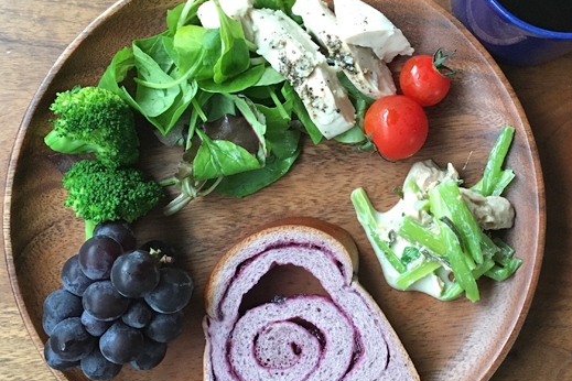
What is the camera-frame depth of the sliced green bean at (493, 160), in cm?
35.0
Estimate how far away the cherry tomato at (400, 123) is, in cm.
33.9
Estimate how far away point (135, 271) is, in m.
0.311
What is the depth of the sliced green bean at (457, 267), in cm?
33.6
